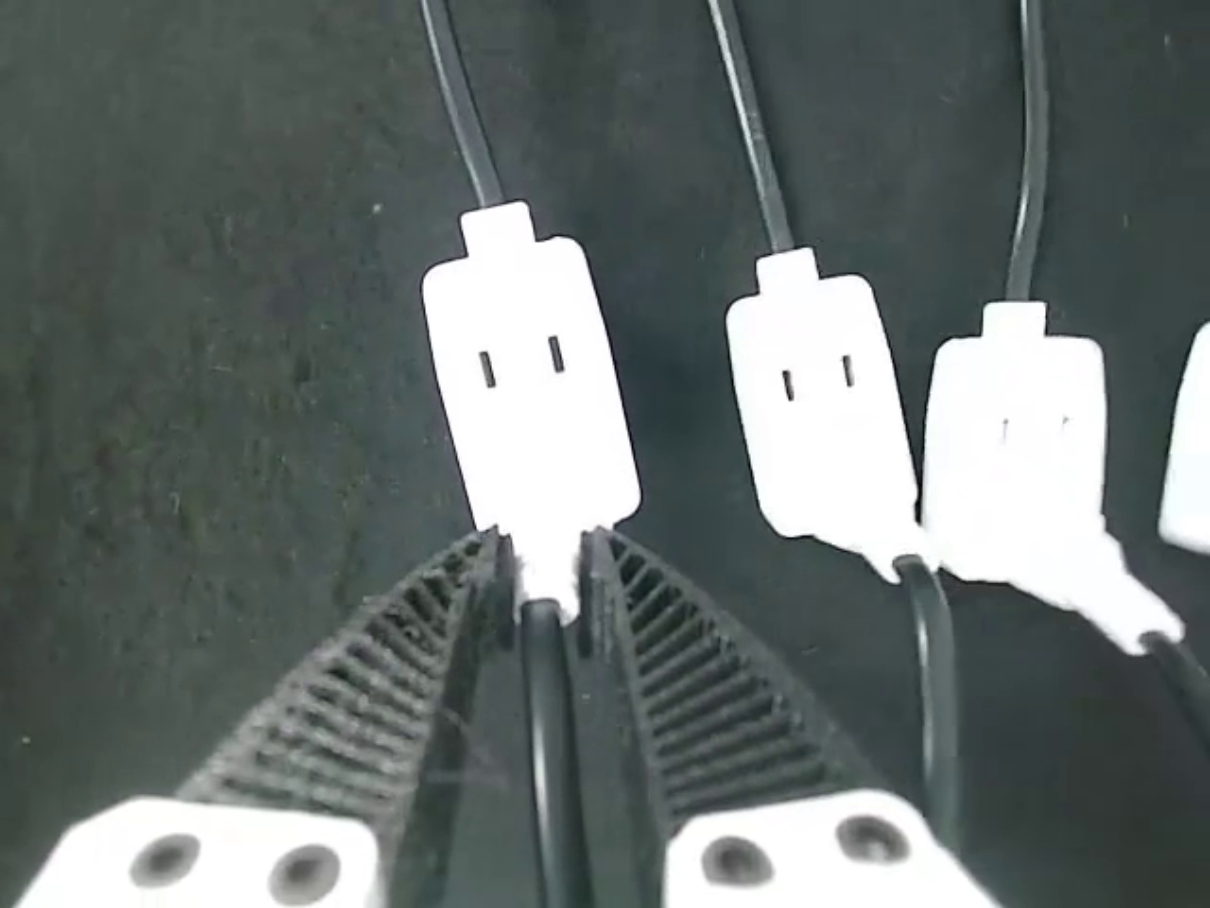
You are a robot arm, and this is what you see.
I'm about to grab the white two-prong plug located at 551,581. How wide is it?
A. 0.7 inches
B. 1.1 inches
B
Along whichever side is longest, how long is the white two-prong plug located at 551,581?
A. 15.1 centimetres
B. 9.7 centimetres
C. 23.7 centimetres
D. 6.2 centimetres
D
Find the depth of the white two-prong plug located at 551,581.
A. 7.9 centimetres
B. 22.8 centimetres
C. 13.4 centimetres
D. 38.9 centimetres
C
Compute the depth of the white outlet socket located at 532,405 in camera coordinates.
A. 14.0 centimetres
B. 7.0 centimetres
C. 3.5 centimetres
A
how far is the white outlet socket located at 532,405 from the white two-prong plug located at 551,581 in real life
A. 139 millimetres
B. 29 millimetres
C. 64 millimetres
B
